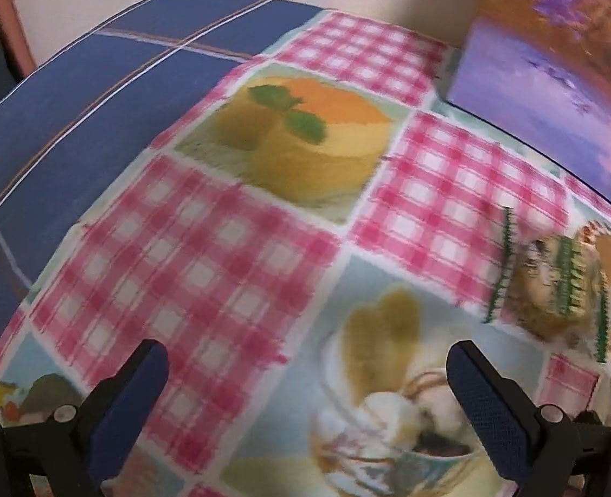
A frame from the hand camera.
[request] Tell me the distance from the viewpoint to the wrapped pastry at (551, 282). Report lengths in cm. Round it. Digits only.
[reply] 12
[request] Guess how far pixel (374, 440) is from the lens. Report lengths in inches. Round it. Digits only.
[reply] 4
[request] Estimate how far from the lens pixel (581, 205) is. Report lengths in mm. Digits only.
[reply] 173
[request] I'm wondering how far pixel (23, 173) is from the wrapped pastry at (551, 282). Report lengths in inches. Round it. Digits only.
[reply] 13
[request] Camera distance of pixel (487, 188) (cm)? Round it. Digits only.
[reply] 17
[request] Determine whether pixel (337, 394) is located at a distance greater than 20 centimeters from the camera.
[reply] no
